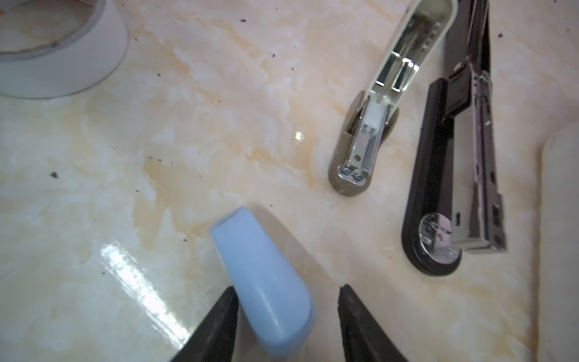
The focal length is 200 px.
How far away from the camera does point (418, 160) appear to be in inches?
5.90

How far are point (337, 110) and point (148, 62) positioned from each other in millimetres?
139

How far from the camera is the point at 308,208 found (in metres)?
0.13

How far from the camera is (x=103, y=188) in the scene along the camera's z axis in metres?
0.11

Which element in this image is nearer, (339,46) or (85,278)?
(85,278)

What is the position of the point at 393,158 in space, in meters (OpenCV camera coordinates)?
(0.078, -0.016, 0.150)

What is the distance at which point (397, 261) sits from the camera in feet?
0.41

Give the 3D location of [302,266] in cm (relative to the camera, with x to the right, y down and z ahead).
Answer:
(0.8, 4.6, 11.6)

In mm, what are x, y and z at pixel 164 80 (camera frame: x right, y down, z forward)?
(-85, -65, 140)

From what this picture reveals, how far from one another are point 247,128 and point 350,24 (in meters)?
0.14

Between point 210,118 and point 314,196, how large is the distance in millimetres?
85

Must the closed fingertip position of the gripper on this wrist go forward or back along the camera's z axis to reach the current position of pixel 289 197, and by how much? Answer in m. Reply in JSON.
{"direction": "forward", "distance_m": 0.034}

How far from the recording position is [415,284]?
123 mm

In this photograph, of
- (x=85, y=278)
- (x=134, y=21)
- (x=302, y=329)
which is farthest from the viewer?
(x=134, y=21)

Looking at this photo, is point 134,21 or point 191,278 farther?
point 134,21

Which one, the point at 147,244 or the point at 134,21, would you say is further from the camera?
the point at 134,21

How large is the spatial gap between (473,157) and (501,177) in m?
0.07

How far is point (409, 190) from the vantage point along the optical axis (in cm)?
14.4

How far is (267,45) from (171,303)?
0.18m

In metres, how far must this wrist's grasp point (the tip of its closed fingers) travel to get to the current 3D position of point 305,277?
0.02

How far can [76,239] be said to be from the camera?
0.338ft

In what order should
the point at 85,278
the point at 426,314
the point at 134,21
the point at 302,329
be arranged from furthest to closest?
1. the point at 134,21
2. the point at 426,314
3. the point at 85,278
4. the point at 302,329

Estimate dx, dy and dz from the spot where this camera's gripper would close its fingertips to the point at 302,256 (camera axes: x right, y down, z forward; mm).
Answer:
(10, -10, 24)

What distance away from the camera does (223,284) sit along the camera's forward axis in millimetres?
107

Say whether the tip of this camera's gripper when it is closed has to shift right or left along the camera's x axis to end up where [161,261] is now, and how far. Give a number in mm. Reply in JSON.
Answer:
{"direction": "left", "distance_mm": 65}

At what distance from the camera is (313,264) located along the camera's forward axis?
118 millimetres

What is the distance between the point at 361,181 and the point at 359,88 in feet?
0.27
